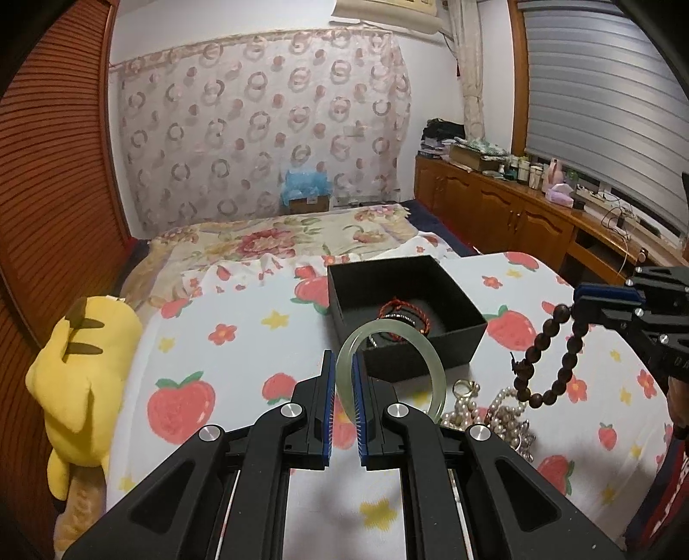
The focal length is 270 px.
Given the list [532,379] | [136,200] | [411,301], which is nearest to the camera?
[532,379]

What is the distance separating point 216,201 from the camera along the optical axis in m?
1.804

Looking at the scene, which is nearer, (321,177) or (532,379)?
(532,379)

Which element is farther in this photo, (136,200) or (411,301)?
(136,200)

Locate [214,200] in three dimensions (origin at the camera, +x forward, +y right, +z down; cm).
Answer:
(178.9, -100.6, -71.6)

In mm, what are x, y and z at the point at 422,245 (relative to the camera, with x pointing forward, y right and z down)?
(989, 305, -185)

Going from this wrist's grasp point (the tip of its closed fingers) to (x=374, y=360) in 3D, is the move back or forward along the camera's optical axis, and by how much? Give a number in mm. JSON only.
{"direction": "forward", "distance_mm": 75}

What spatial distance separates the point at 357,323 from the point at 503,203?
1516 millimetres

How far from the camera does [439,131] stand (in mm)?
1755

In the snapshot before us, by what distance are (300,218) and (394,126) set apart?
127.3cm

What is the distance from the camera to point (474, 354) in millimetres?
258

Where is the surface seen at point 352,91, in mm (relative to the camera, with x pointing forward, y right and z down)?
(1605, 67, -1552)

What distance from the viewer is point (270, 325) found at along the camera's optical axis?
0.299 m

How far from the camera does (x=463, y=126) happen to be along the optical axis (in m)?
1.742

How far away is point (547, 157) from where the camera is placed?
1.263 metres

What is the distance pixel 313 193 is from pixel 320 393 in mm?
1960

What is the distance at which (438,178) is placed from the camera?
74.68 inches

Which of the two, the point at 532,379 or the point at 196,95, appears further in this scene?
the point at 196,95

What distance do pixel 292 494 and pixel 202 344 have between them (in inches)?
7.65

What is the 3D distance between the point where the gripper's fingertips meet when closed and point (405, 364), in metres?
0.107

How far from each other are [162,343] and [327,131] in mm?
1997

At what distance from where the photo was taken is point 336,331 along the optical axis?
291 mm

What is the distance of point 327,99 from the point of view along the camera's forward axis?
5.302 ft

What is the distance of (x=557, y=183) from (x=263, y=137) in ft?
6.600

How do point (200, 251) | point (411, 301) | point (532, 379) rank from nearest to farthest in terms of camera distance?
point (532, 379) → point (411, 301) → point (200, 251)

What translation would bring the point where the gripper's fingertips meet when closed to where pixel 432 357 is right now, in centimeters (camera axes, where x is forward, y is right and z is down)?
(0.2, 4.7, -0.1)

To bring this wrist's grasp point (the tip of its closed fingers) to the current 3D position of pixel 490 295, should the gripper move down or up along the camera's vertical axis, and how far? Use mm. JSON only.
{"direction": "up", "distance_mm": 32}
